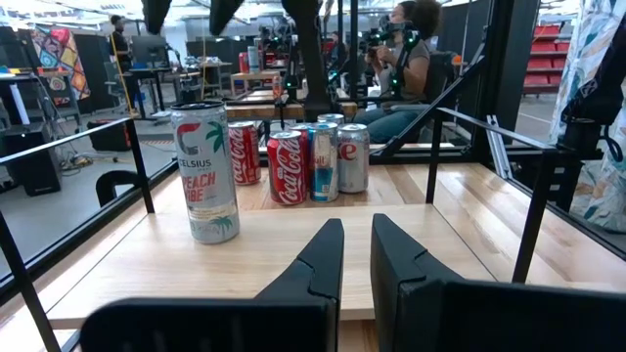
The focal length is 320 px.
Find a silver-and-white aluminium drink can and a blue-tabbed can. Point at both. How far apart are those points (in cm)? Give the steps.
Silver-and-white aluminium drink can: pixel (199, 117), depth: about 33.1 cm
Blue-tabbed can: pixel (323, 131), depth: about 53.6 cm
Difference across the image: about 13.6 cm
Depth difference = 53.6 - 33.1 = 20.5 cm
Total distance = sqrt(difference across the image^2 + depth difference^2) = sqrt(13.6^2 + 20.5^2) = 24.6 cm
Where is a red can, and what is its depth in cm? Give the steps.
Position in the image: (286, 153)
Edges: (269, 169), (306, 166)
Size in the image = sqrt((306 - 269)^2 + (169 - 166)^2) = 37 px
True size: about 6.5 cm
Depth = focal length * true size / size in the image = 320 * 6.5 / 37 = 56.2 cm
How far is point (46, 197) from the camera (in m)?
2.885
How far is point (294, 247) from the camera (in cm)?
36.2
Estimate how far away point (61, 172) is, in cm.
349.9
